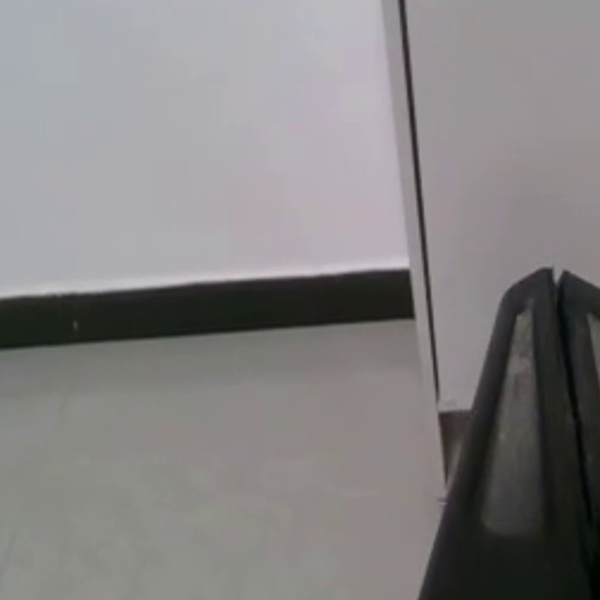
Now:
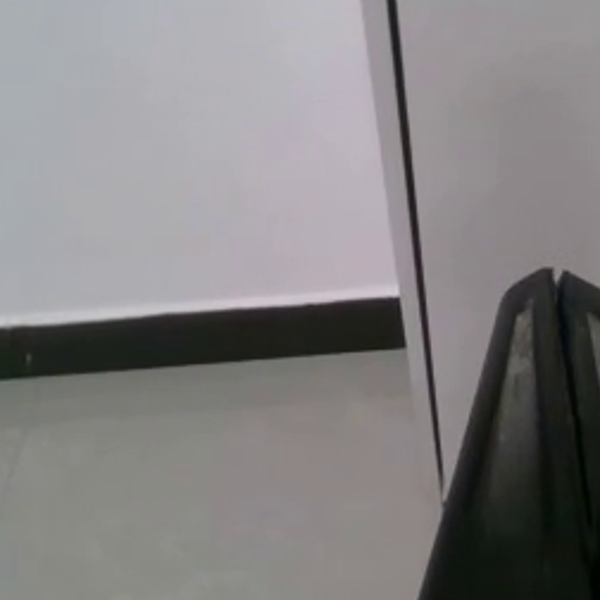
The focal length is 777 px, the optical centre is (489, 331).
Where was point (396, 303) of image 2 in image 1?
[406, 275]
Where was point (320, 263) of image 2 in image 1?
[333, 236]
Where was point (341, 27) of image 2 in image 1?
[354, 26]
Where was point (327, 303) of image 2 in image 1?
[338, 273]
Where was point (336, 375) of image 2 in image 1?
[346, 338]
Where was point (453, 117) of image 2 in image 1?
[445, 56]
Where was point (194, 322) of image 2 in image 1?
[222, 291]
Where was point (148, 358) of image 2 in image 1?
[181, 324]
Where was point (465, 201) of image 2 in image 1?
[455, 125]
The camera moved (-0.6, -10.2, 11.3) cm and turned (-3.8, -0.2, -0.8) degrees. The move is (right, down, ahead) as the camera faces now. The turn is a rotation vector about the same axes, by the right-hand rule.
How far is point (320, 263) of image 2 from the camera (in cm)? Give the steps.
Same point in image 1: (333, 236)
Lens distortion: small
With the camera's turn undone = (333, 236) rotated by (3.8, 0.2, 0.8) degrees = (336, 181)
Shift in y = 181 - 263 = -82 px
Pixels from centre = 181 - 331 = -150 px
Depth = (focal length × move down - pixels from centre × move ahead) / shift = (777 × (-10.2) - (-150) × 11.3) / (-82) = (-7925.4 - (-1695)) / (-82) = -6230.4 / (-82) = 76.0 cm
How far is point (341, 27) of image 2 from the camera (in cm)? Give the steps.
Same point in image 1: (354, 26)
Lens distortion: small
With the camera's turn undone = (354, 26) rotated by (3.8, 0.2, 0.8) degrees = (358, -37)
Shift in y = -37 - 27 = -64 px
Pixels from centre = -37 - 331 = -368 px
Depth = (focal length × move down - pixels from centre × move ahead) / shift = (777 × (-10.2) - (-368) × 11.3) / (-64) = (-7925.4 - (-4158.4)) / (-64) = -3767 / (-64) = 58.9 cm
